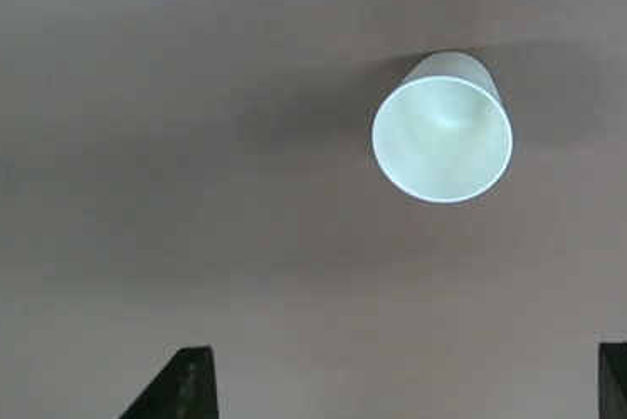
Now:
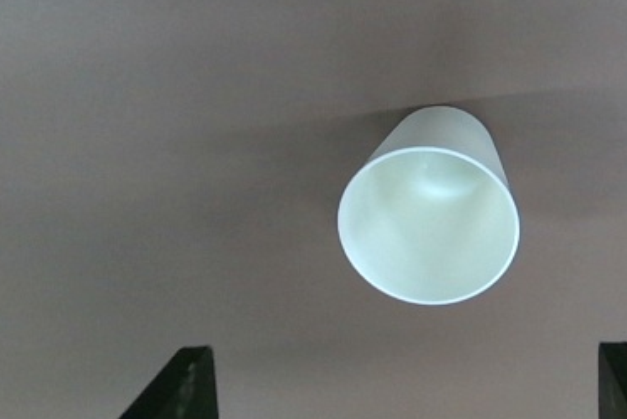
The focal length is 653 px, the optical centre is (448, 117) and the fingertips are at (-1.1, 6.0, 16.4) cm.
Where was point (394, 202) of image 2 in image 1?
[414, 125]
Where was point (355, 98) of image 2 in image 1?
[381, 45]
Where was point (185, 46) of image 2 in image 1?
[240, 1]
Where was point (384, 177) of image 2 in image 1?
[407, 102]
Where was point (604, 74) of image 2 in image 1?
[582, 27]
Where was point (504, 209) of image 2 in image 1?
[501, 128]
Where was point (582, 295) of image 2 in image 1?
[564, 208]
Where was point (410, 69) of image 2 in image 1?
[427, 21]
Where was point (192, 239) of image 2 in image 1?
[242, 162]
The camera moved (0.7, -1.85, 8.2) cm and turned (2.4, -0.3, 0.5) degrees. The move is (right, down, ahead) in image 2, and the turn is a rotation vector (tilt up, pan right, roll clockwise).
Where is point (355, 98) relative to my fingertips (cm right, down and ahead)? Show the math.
Match in image 1: (381, 45)
Lens distortion: small
Corrected for the turn = (381, 45) rotated by (-2.4, 0.3, -0.5) degrees = (384, 73)
Parallax in x = 384 − 355 = 29 px
Pixels from centre = 384 − 448 = -64 px
Depth = (focal length × move right − pixels from centre × move ahead) / parallax = (653 × 0.7 − (-64) × 8.2) / 29 = (457.1 − (-524.8)) / 29 = 981.9 / 29 = 33.9 cm
Right of the camera = (x − centre x) × depth / focal length = (355 − 448) × 33.9 / 653 = -4.8 cm
Down from the camera = (y − centre y) × depth / focal length = (98 − 117) × 33.9 / 653 = -1.0 cm
From the fingertips = (right, down, depth) − fingertips = (-4.8, -1.0, 33.9) − (-1.1, 6.0, 16.4) = (-3.7, -7.0, 17.5) cm
If I closed now, would that point be between the fingertips? no
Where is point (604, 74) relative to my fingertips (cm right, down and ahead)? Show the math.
Match in image 1: (582, 27)
Lens distortion: small
Corrected for the turn = (582, 27) rotated by (-2.4, 0.3, -0.5) degrees = (584, 53)
Parallax in y = 53 − 74 = -21 px
Pixels from centre = 53 − 117 = -64 px
Depth = (focal length × move down − pixels from centre × move ahead) / parallax = (653 × (-1.85) − (-64) × 8.2) / (-21) = (-1208.05 − (-524.8)) / (-21) = -683.25 / (-21) = 32.5 cm
Right of the camera = (x − centre x) × depth / focal length = (604 − 448) × 32.5 / 653 = 7.8 cm
Down from the camera = (y − centre y) × depth / focal length = (74 − 117) × 32.5 / 653 = -2.1 cm
From the fingertips = (right, down, depth) − fingertips = (7.8, -2.1, 32.5) − (-1.1, 6.0, 16.4) = (8.9, -8.1, 16.1) cm
If I closed now, would that point be between the fingertips? no
